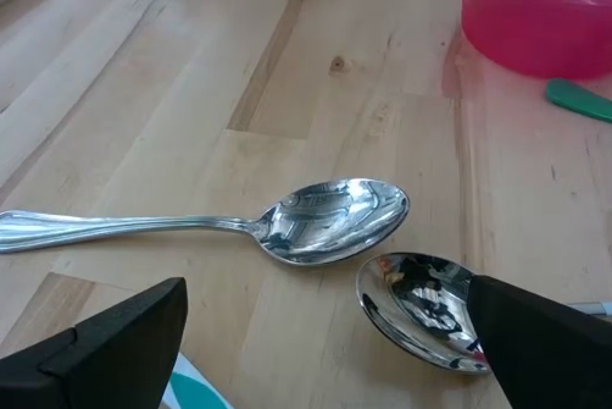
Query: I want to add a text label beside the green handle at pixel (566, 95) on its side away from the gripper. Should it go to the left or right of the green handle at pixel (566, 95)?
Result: Right
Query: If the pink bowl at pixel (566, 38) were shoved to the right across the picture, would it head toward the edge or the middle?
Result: The edge
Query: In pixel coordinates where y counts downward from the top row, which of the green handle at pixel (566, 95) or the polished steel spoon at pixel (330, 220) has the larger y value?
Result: The polished steel spoon
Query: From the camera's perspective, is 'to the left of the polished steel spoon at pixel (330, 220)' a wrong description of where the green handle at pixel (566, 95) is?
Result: Yes
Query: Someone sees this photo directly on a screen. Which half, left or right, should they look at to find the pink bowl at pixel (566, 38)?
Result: Right
